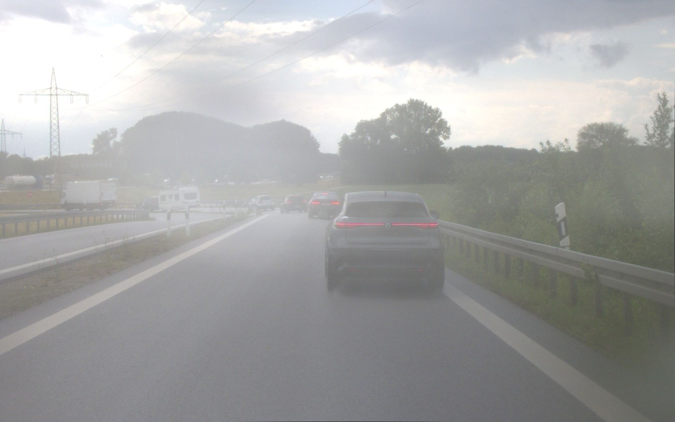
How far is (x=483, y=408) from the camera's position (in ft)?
27.8

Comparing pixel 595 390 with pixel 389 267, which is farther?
pixel 389 267

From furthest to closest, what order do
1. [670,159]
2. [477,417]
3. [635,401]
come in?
1. [670,159]
2. [635,401]
3. [477,417]

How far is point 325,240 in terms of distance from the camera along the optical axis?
16928 mm

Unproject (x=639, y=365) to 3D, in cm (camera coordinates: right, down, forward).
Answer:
(270, 140, 1070)

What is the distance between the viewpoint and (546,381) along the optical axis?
9600 mm

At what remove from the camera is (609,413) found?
8319 mm

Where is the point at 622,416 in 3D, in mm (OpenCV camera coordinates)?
(1951, 1412, 8184)

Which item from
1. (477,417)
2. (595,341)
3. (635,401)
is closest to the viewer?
(477,417)

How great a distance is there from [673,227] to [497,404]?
30.3 feet

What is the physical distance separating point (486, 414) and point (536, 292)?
32.0 ft

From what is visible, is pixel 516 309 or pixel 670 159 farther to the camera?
pixel 670 159

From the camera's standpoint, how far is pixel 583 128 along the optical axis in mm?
15424

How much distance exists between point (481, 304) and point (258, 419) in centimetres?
864

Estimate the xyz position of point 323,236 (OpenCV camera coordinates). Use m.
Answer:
(-0.16, 0.41, 16.67)

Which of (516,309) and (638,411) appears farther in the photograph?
(516,309)

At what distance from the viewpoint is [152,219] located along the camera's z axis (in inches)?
1575

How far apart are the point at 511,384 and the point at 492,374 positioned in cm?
26

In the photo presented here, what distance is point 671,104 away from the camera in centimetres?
2176

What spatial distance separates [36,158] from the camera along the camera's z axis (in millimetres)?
15259

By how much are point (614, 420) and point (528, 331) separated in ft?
17.8

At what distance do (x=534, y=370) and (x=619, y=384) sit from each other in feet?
3.26

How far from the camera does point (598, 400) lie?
29.0ft
